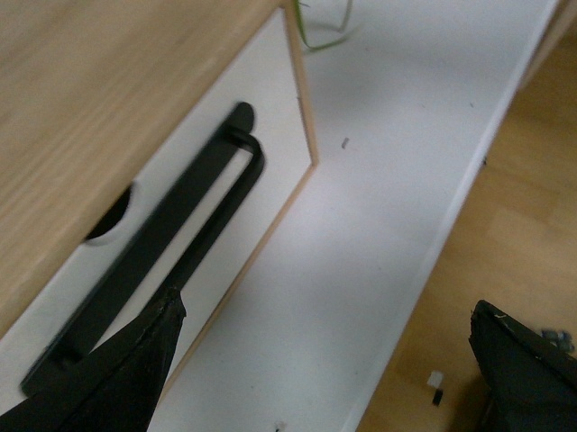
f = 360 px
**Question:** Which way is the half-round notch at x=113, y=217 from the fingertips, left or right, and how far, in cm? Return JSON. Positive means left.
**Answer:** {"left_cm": 10}

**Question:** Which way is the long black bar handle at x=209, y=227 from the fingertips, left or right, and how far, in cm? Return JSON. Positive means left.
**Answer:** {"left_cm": 6}

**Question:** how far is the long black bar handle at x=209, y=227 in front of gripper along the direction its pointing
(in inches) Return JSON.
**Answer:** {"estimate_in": 4}

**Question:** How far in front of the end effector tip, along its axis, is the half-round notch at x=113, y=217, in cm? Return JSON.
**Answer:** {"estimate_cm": 9}

